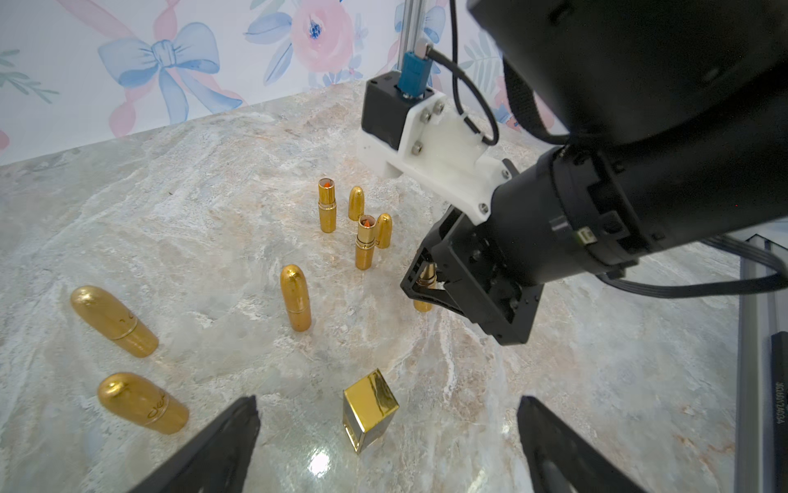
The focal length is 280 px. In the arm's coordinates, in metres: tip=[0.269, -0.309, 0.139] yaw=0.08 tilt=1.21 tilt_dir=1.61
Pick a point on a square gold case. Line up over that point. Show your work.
Square gold case: pixel (370, 410)
Where the gripper would land: (368, 464)
Offset right in the image: about -0.003 m
Offset up in the image: about 0.013 m
Image right, in the arm's axes = (cos(yaw), sin(yaw)) = (cos(0.08), sin(0.08)) = (0.997, 0.080)
Image up, in the arm's axes = (-sin(yaw), cos(yaw)) = (-0.080, 0.997)
Move = offset right * image right + offset up * image up = -0.003 * (0.997, 0.080) + 0.013 * (-0.080, 0.997) = (-0.004, 0.013) m
New position = tip + move = (0.269, -0.309) + (-0.004, 0.013) = (0.265, -0.296) m
Length of the move = sqrt((-0.004)^2 + 0.013^2) = 0.014 m
Lined up already (within 0.02 m)? 0.014 < 0.02, so yes
